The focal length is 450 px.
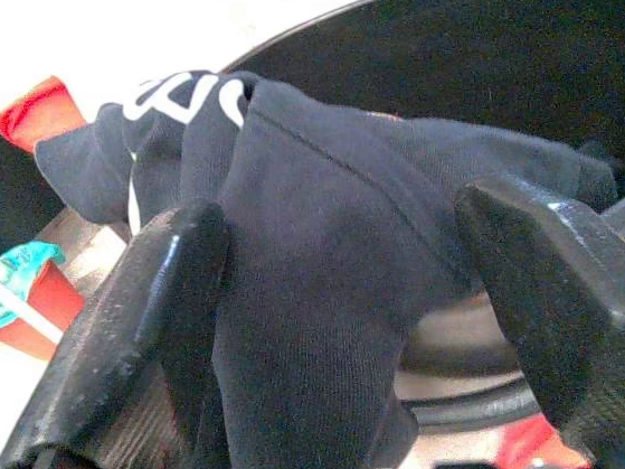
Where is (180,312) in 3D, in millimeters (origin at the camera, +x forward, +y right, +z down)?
(66, -19, 11)

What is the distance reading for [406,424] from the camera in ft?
0.355

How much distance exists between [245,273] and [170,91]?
0.077m

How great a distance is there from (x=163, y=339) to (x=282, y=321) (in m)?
0.042

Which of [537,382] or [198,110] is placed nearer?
[537,382]

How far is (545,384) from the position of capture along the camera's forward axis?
0.073m

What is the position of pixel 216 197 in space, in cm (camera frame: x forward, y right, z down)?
(11.7, -2.5, -0.9)

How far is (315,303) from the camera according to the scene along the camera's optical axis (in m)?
0.102

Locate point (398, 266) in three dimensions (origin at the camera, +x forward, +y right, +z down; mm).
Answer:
(105, 20, 8)

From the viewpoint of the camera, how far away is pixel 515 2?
28.1cm

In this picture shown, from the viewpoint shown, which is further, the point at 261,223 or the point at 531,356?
the point at 261,223

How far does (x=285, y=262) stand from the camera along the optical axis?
4.03 inches

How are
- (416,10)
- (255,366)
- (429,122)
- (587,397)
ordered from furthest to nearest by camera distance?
1. (416,10)
2. (429,122)
3. (255,366)
4. (587,397)

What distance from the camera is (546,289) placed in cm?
7.1

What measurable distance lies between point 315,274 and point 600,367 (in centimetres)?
5.7

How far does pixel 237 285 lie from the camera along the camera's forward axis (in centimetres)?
9.8

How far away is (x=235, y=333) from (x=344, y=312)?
2.5cm

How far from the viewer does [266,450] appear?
93 mm

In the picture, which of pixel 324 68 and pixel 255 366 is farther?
pixel 324 68

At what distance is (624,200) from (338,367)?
9.9cm

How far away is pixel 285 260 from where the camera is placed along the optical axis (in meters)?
0.102

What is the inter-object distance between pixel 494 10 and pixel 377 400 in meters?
0.287

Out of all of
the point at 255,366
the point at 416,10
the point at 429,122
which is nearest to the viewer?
the point at 255,366
